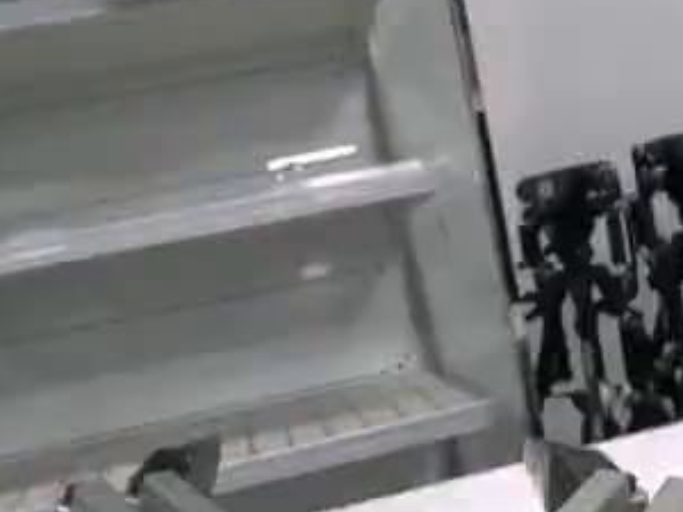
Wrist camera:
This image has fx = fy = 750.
**Question:** Depth of the spot at 142,281 from the viewer?
A. 1.40m
B. 2.46m
C. 7.62m
D. 4.33m
**Answer:** A

**Question:** What is the depth value of the spot at 369,85?
A. 1.44m
B. 2.60m
**Answer:** A

**Question:** What's the range from the camera to the spot at 203,287?
A. 1.99m
B. 1.41m
C. 1.00m
**Answer:** B

**Question:** Range to the spot at 155,290?
A. 0.81m
B. 1.40m
C. 4.18m
D. 2.42m
**Answer:** B

**Question:** Tell me the distance from the viewpoint to the spot at 33,194.
A. 0.75m
B. 1.40m
C. 2.60m
**Answer:** B

**Question:** Ranking the spot at 552,112 and the spot at 470,312 by distance from the camera, which comes out farther?
A. the spot at 470,312
B. the spot at 552,112
**Answer:** B

**Question:** Distance from the spot at 33,194 to the spot at 155,290?
A. 0.29m
B. 1.14m
C. 0.58m
D. 0.15m
**Answer:** A

